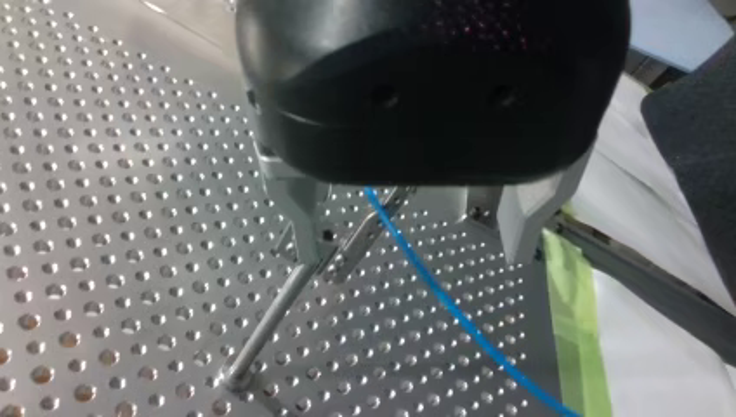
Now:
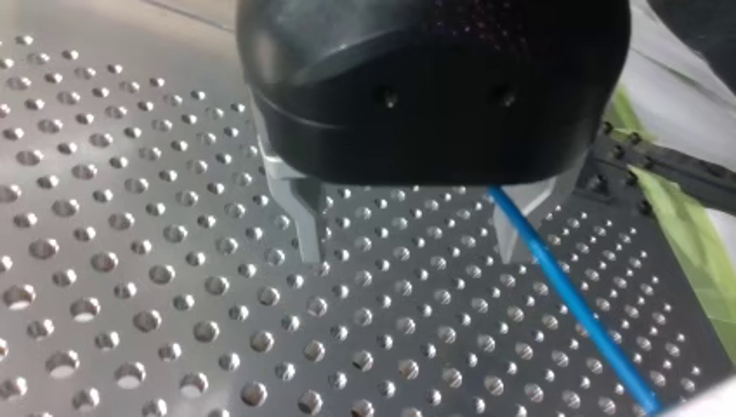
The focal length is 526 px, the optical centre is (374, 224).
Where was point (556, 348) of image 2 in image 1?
[418, 308]
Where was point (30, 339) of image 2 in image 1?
[106, 204]
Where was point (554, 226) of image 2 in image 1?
[455, 245]
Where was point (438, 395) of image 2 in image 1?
[325, 304]
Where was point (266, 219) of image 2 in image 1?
[252, 185]
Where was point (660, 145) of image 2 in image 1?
[579, 220]
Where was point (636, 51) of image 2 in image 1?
[603, 154]
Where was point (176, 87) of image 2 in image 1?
[221, 102]
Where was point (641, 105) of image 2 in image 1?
[579, 191]
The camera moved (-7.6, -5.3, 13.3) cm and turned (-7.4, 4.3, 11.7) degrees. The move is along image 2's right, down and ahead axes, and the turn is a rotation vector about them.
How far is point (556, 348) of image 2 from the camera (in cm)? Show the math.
Match in image 1: (418, 308)
Lens distortion: small
With the camera's turn undone = (418, 308) rotated by (7.4, -4.3, -11.7) degrees = (387, 233)
Shift in x = 387 - 556 = -169 px
Pixels from centre = 387 - 374 = 13 px
Depth = (focal length * move right - pixels from centre * move ahead) / shift = (526 * (-7.6) - 13 * 13.3) / (-169) = (-3997.6 - 172.9) / (-169) = -4170.5 / (-169) = 24.7 cm
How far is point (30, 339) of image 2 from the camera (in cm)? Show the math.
Match in image 1: (106, 204)
Lens distortion: small
With the camera's turn undone = (106, 204) rotated by (7.4, -4.3, -11.7) degrees = (47, 195)
Shift in y = 195 - 339 = -144 px
Pixels from centre = 195 - 224 = -29 px
Depth = (focal length * move down - pixels from centre * move ahead) / shift = (526 * (-5.3) - (-29) * 13.3) / (-144) = (-2787.8 - (-385.7)) / (-144) = -2402.1 / (-144) = 16.7 cm
